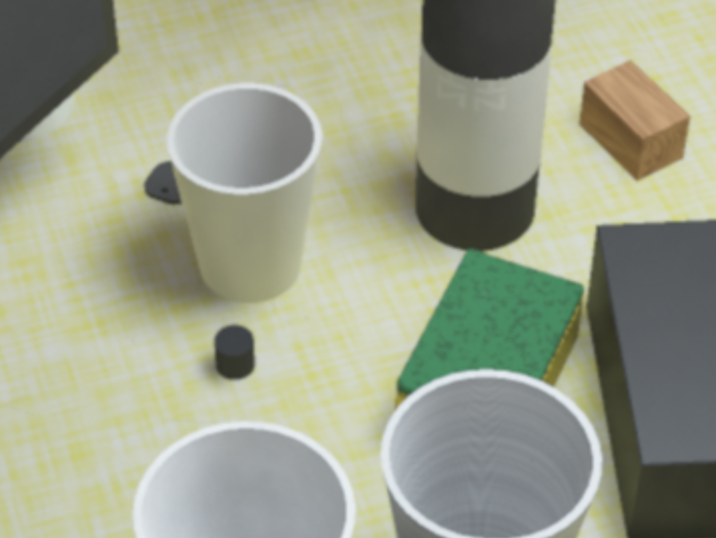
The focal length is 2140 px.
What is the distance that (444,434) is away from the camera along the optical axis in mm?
891

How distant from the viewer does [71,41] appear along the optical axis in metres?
0.991

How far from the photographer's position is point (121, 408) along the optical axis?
98.9cm

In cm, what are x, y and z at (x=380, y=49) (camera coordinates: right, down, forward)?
(1.2, -11.7, 115.0)

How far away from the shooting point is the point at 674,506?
0.921 m

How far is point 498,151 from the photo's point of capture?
39.46 inches

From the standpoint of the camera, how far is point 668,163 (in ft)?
3.578

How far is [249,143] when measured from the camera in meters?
1.025

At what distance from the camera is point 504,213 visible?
3.402 feet

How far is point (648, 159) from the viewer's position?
107.8cm
